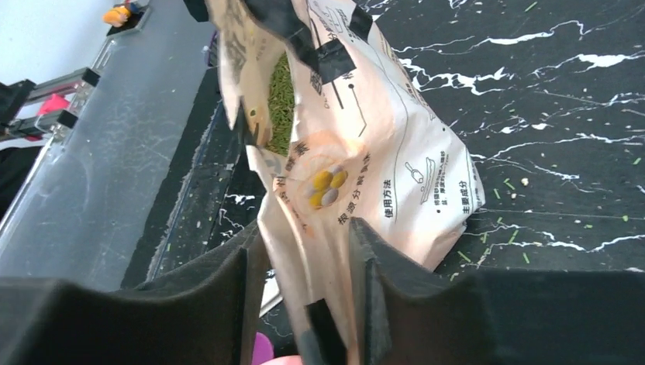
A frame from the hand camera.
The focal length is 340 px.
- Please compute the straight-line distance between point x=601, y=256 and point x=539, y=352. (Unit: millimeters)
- about 232 mm
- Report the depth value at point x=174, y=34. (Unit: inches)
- about 25.2 in
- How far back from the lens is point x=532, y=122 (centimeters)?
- about 25.6 cm
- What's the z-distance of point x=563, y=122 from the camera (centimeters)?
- about 24.5 cm
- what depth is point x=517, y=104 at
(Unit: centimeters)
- about 26.8 cm
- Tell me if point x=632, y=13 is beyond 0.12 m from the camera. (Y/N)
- Y
